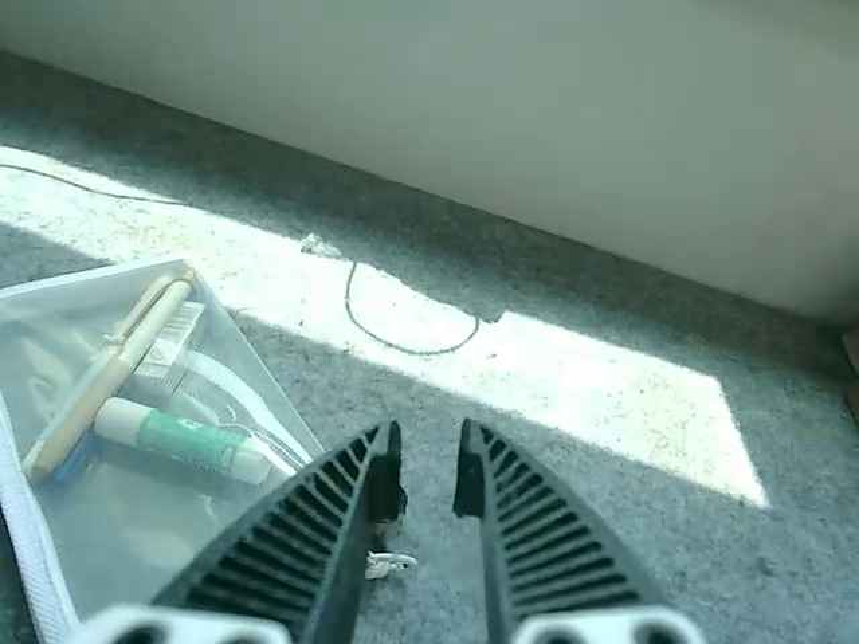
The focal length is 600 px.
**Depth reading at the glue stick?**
304 mm.

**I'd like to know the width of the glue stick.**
21 mm.

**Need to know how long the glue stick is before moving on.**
91 mm.

